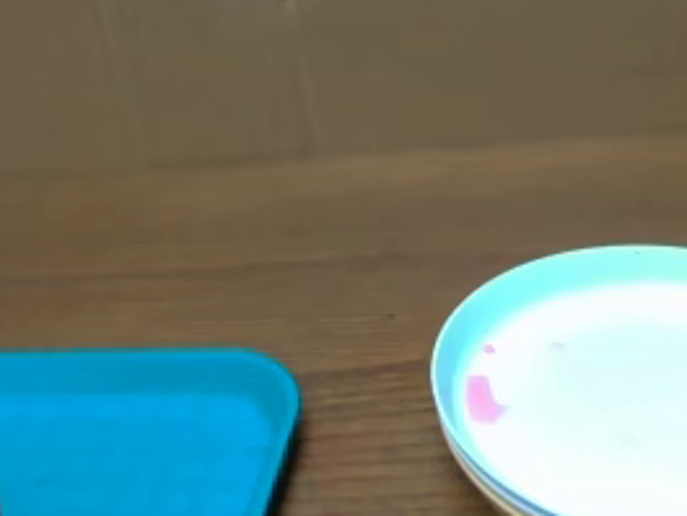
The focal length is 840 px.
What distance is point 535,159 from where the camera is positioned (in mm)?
586

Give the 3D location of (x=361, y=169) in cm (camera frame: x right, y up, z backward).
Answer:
(1.4, 6.5, -61.6)

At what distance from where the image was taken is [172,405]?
1.340ft

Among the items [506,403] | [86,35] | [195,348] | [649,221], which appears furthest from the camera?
[86,35]

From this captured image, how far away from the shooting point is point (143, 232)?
581 mm

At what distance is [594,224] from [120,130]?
0.384 meters

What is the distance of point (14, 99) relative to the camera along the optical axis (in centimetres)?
68.3

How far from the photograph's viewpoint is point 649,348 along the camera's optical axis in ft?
1.231

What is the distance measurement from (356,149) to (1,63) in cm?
29.0

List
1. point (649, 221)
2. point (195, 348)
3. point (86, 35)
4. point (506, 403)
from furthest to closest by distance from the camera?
1. point (86, 35)
2. point (649, 221)
3. point (195, 348)
4. point (506, 403)

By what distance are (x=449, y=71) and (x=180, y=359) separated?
307 millimetres

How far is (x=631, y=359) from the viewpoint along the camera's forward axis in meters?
0.372

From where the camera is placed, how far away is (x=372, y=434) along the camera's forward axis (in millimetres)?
375

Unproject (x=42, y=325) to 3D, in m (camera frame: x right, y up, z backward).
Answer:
(-0.171, -0.038, -0.497)

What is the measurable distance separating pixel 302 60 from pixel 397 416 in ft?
1.080

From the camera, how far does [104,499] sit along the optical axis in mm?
364

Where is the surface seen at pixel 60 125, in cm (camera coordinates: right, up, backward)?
(-22.7, 10.7, -68.6)

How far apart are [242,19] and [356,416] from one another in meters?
0.347

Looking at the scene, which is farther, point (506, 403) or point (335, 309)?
point (335, 309)

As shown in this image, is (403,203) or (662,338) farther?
(403,203)

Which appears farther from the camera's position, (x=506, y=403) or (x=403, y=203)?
(x=403, y=203)

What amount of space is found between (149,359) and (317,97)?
0.927 feet

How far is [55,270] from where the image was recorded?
0.552 m
